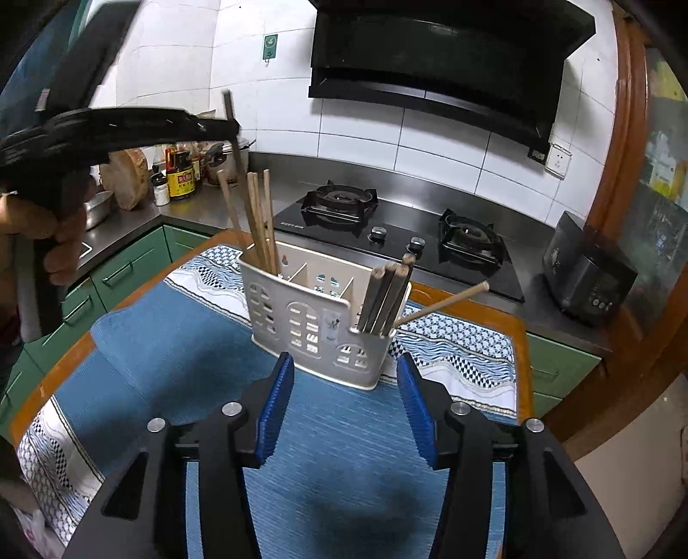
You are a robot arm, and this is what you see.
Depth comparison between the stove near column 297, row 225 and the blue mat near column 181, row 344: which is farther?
The stove
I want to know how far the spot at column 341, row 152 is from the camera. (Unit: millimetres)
973 millimeters
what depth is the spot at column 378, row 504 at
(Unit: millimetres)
213 millimeters
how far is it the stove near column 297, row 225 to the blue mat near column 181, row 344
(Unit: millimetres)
490 millimeters
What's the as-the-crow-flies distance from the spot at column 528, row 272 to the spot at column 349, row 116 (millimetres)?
863 millimeters
